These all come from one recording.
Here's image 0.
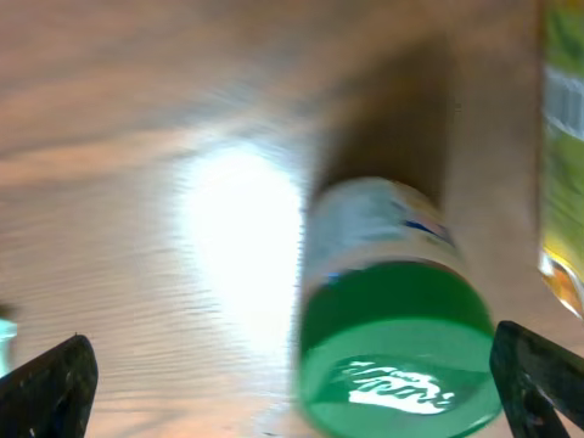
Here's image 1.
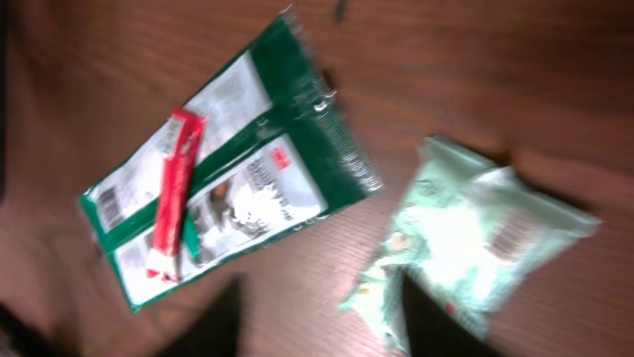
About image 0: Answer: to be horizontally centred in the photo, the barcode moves left.
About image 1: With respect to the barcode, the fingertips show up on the right side of the frame.
